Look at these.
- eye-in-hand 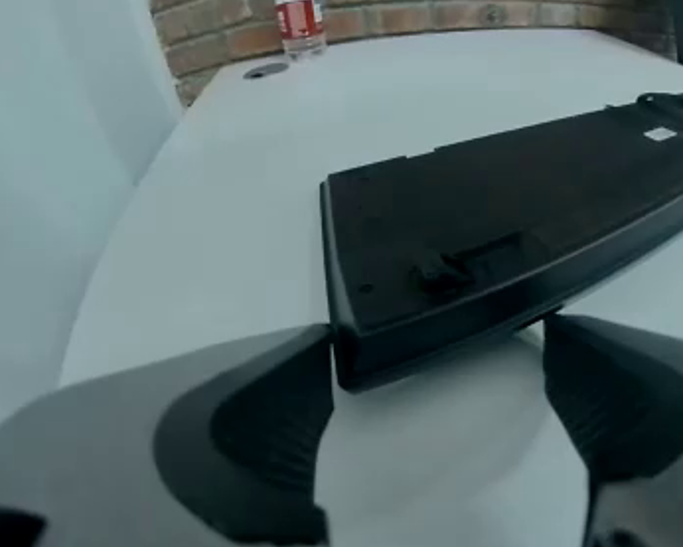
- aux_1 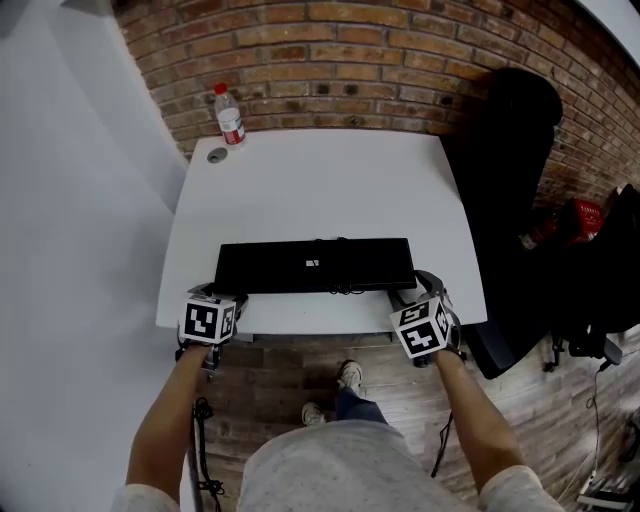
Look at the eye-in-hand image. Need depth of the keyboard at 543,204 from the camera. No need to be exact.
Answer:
90 millimeters.
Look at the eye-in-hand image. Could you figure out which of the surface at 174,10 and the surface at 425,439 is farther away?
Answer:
The surface at 174,10.
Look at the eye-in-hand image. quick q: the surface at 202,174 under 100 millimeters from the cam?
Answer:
Nope.
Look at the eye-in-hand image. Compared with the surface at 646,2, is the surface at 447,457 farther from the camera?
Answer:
Nope.
